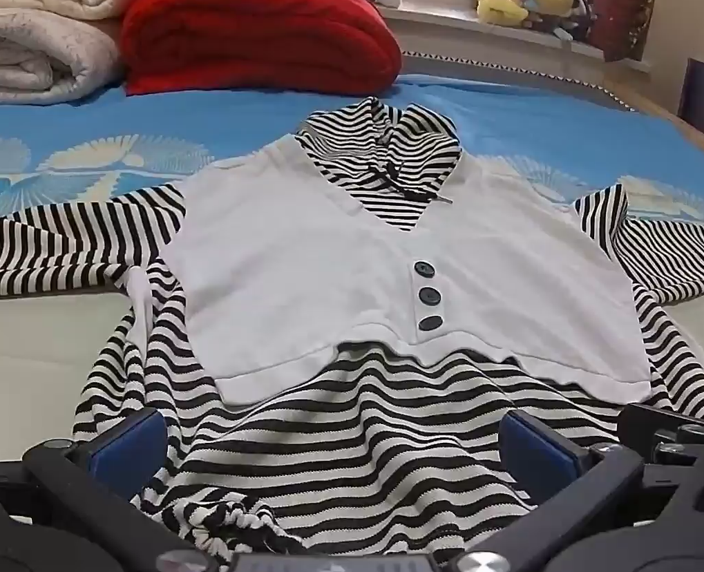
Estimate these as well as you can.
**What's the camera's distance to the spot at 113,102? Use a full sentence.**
The depth of the spot at 113,102 is 881 mm.

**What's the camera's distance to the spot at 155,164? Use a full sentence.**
The depth of the spot at 155,164 is 658 mm.

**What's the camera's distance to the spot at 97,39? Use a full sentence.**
The depth of the spot at 97,39 is 862 mm.

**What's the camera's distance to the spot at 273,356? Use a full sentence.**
The depth of the spot at 273,356 is 422 mm.

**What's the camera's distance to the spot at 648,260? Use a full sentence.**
The depth of the spot at 648,260 is 569 mm.

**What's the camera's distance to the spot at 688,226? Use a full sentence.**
The depth of the spot at 688,226 is 672 mm.

